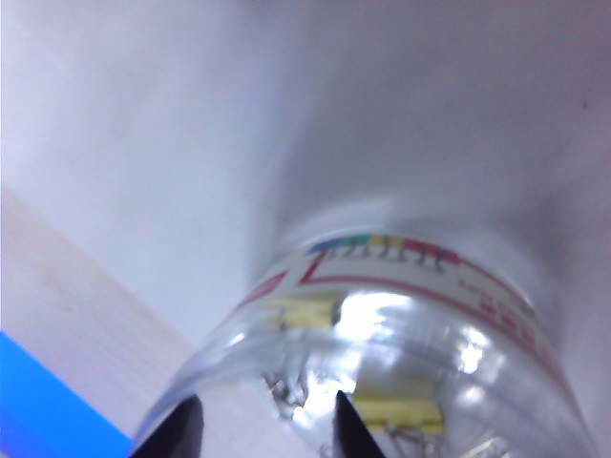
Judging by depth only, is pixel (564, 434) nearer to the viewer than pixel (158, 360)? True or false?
True.
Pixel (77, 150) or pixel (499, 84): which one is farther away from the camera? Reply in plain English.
From the camera's viewpoint, the farther of pixel (77, 150) and pixel (499, 84) is pixel (77, 150).
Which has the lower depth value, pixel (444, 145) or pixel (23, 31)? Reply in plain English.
Checking pixel (444, 145) against pixel (23, 31), the one with less depth is pixel (444, 145).
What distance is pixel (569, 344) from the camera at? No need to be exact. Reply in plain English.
From the viewpoint of this photo, pixel (569, 344) is 0.12m away.
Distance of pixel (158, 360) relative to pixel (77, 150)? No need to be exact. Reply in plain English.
The straight-line distance between pixel (77, 150) and pixel (158, 360) is 0.15m.
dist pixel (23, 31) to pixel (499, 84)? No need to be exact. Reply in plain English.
The actual distance between pixel (23, 31) and pixel (499, 84) is close to 0.15m.
